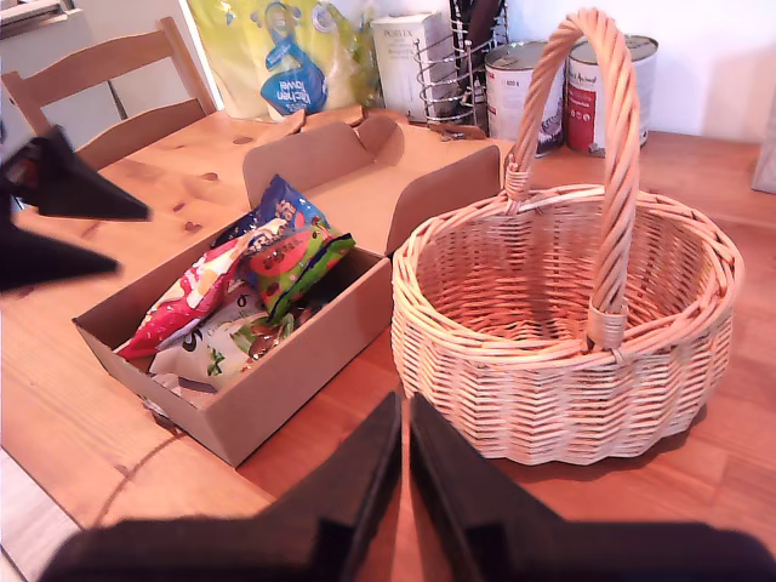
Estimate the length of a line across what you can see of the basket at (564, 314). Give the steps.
Physical size ≈ 19.1 cm
Opposite edges: (493, 198), (725, 365)
Size in the image = √((725 − 493)² + (365 − 198)²) = 286 px
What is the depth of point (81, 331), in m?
0.47
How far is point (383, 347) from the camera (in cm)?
48.6
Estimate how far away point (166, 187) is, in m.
0.85
